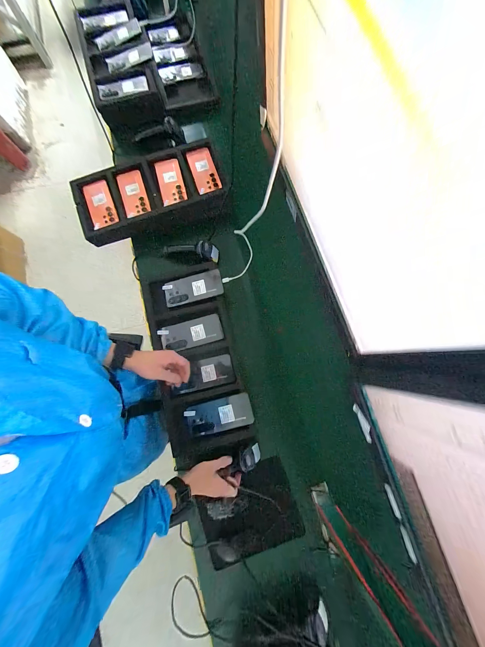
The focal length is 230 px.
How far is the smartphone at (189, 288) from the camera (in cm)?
65.3
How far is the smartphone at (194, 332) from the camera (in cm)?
63.9
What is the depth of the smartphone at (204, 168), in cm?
74.5
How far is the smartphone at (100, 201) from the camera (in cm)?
70.9
